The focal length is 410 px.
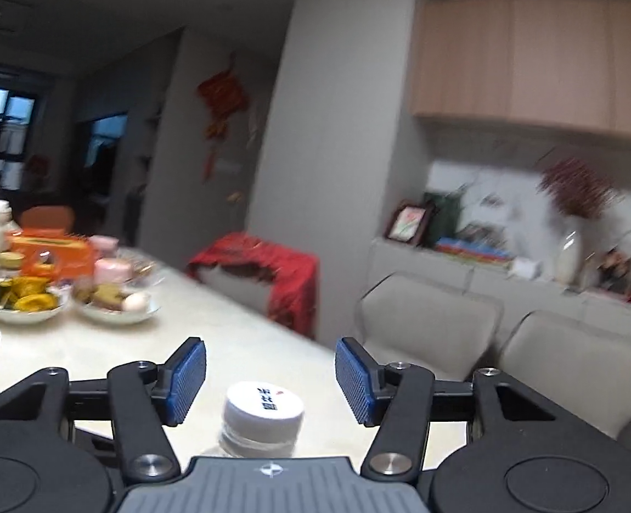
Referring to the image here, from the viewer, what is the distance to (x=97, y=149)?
3.742m

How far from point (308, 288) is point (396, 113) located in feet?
2.609

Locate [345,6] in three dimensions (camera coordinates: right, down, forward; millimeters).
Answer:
(172, -1193, 1704)

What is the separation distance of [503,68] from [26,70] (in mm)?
5300

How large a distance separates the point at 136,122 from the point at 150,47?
2.433 ft

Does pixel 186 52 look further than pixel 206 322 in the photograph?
Yes

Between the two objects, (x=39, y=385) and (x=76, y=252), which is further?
(x=76, y=252)

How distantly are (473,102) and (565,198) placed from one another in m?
0.508

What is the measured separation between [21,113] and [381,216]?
192.63 inches

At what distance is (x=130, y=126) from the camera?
126.17 inches

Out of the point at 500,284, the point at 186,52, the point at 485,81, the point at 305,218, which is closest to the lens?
the point at 500,284

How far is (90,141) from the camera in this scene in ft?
12.792

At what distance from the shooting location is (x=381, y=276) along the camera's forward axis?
153.4 cm

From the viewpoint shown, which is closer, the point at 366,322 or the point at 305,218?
the point at 366,322

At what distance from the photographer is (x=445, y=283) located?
136.7 centimetres

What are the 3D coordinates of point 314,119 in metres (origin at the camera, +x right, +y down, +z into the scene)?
(0.001, -0.623, 1.798)

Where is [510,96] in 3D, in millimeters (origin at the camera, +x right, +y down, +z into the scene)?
(737, -580, 1314)

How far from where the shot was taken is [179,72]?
110.27 inches

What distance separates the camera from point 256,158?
3492 millimetres

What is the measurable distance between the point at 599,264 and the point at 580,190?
29.5 cm

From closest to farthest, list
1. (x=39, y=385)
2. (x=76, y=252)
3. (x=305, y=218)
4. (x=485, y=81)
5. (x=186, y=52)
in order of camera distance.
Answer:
1. (x=39, y=385)
2. (x=76, y=252)
3. (x=485, y=81)
4. (x=305, y=218)
5. (x=186, y=52)

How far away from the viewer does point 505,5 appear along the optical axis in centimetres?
129.2

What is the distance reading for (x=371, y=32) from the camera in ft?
5.281
